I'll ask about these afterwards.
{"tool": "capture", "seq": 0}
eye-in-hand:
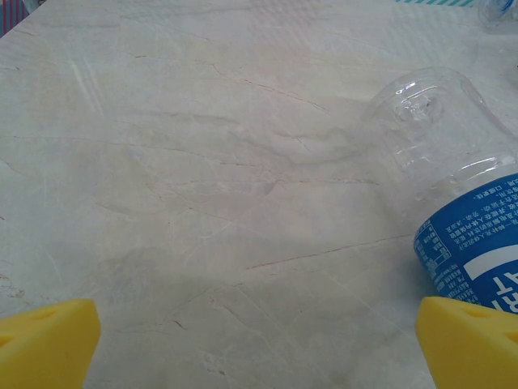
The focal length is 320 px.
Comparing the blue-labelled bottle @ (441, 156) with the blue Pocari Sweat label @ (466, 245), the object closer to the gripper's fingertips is the blue Pocari Sweat label.
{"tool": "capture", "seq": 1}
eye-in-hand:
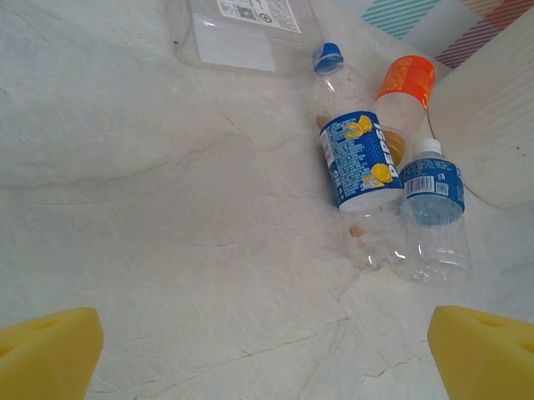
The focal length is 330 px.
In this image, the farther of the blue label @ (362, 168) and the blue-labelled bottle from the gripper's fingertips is the blue-labelled bottle.
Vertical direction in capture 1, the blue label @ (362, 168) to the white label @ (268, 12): up.
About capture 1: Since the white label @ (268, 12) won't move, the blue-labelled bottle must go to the left in the image to meet it.
